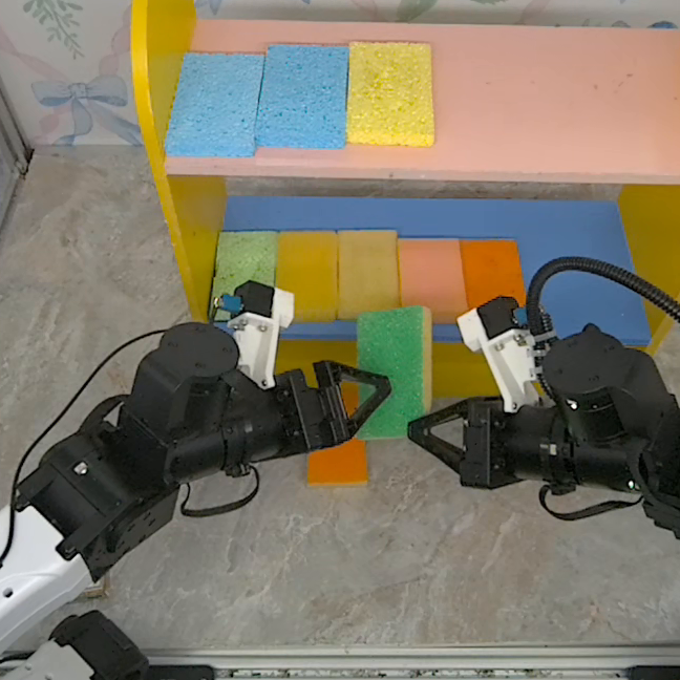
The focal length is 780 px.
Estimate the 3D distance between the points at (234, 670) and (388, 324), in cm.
39.4
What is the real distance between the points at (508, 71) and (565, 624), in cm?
56.4
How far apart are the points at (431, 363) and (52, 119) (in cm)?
80.5
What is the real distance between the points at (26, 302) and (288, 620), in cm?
53.9
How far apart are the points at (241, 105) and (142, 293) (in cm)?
47.1
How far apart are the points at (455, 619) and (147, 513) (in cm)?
43.5
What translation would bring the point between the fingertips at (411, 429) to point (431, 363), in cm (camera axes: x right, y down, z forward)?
2.0, -5.4, 2.0
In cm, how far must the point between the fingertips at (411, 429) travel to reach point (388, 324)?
9.6
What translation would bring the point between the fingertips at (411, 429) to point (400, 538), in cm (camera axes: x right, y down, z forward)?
0.1, 16.4, 17.6
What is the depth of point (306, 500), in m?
0.888
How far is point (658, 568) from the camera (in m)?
0.845
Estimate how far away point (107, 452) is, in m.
0.551
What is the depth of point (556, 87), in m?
0.723
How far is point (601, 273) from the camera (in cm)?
52.6
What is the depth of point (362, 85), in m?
0.697
